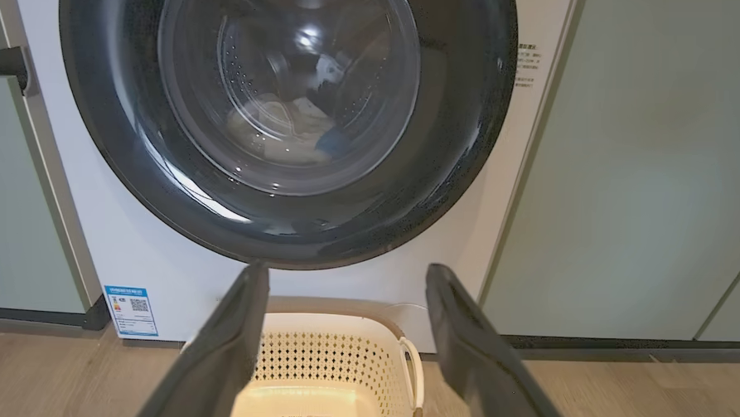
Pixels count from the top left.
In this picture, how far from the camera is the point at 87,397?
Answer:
0.610 m
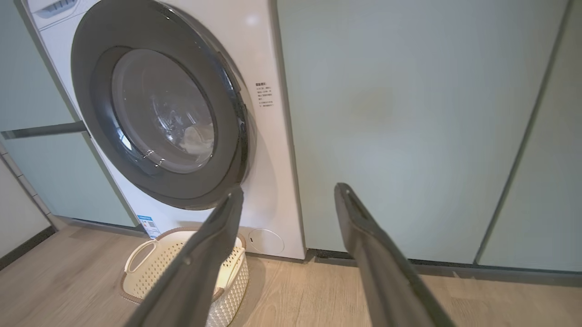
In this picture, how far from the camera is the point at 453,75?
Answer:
0.348 m
